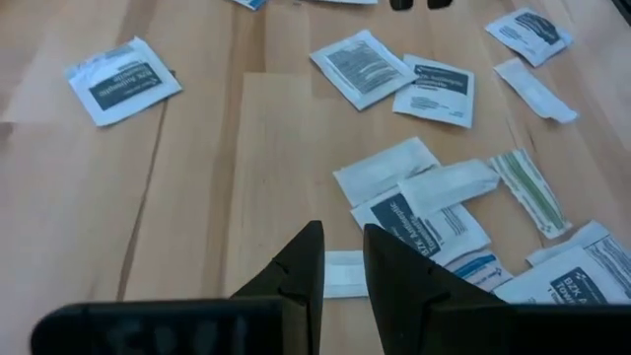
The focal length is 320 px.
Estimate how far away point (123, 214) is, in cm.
15.7
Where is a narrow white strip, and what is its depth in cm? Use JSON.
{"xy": [340, 274], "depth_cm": 15.2}
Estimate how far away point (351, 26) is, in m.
0.236
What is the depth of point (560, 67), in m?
0.235
